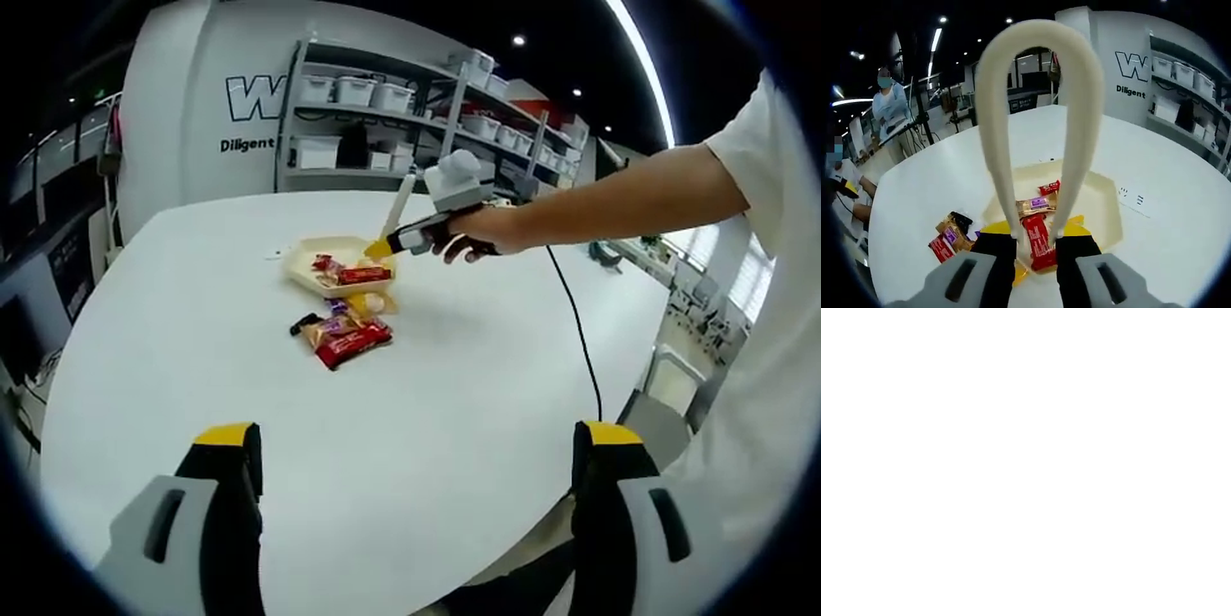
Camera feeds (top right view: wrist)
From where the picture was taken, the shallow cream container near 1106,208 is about 18.9 centimeters away.
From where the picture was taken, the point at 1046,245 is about 13.5 centimeters away.
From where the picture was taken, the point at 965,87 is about 385.8 centimeters away.
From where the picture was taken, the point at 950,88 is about 191.5 centimeters away.
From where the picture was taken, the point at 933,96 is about 295.5 centimeters away.
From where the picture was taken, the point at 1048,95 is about 227.8 centimeters away.
